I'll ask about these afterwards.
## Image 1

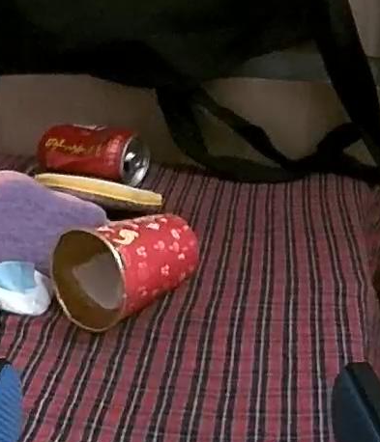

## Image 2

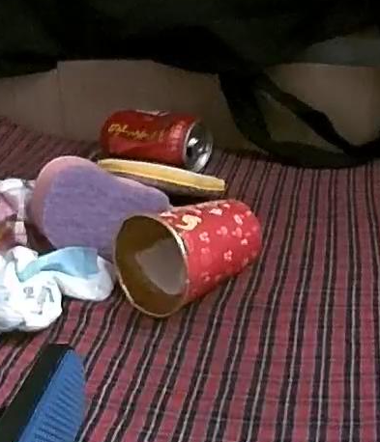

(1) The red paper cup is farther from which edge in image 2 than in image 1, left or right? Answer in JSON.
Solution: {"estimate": "left"}
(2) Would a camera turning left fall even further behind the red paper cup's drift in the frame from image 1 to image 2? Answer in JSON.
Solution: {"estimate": "yes"}
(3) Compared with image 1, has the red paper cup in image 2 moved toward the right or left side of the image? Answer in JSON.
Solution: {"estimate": "right"}
